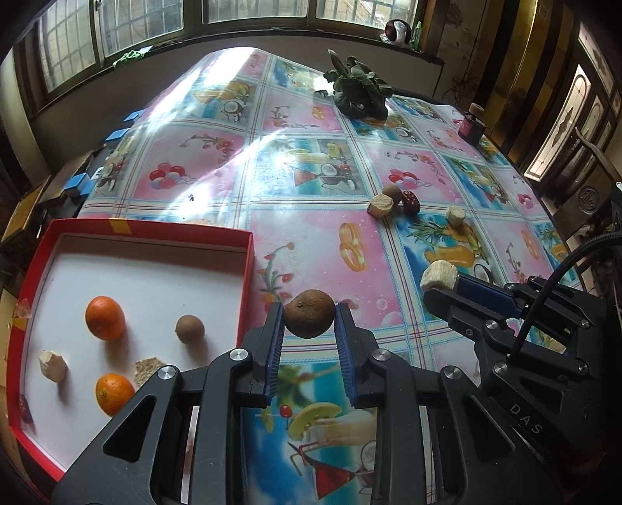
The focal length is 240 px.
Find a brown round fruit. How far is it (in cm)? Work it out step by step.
Position in the image: (310, 314)
Endpoints: (289, 331), (331, 297)
Size in pixels = √((331 - 289)² + (331 - 297)²) = 54 px
Physical size ≈ 2.7 cm
Depth = focal length · physical size / size in pixels = 240 · 2.7 / 54 = 12.0 cm
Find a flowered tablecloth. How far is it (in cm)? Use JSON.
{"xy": [311, 241], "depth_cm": 21.8}
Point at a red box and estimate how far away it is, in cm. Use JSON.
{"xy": [248, 272], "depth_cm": 17.4}
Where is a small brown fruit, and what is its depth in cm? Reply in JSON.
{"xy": [189, 328], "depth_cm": 14.0}
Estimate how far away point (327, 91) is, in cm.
42.6
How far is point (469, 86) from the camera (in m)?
0.964
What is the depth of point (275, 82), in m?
0.371
